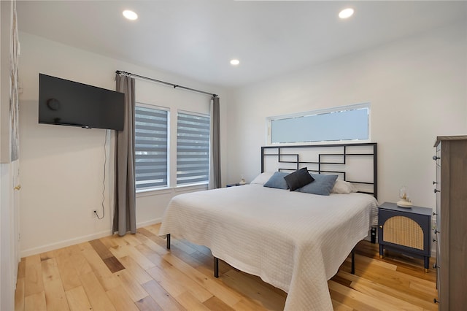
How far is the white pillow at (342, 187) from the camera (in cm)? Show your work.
Opposite edges: (333, 187), (354, 191)
Physical size: about 30.4 cm
Apparent size = sqrt((354 - 333)^2 + (191 - 187)^2) = 21 px
Focal length: about 210 px
Distance from the camera = focal length * physical size / apparent size = 210 * 30.4 / 21 = 304.0 cm
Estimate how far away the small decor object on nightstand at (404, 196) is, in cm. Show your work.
Opposite edges: (404, 186), (404, 207)
Physical size: about 25.7 cm
Apparent size = 207 - 186 = 21 px
Distance from the camera = focal length * physical size / apparent size = 210 * 25.7 / 21 = 257.0 cm
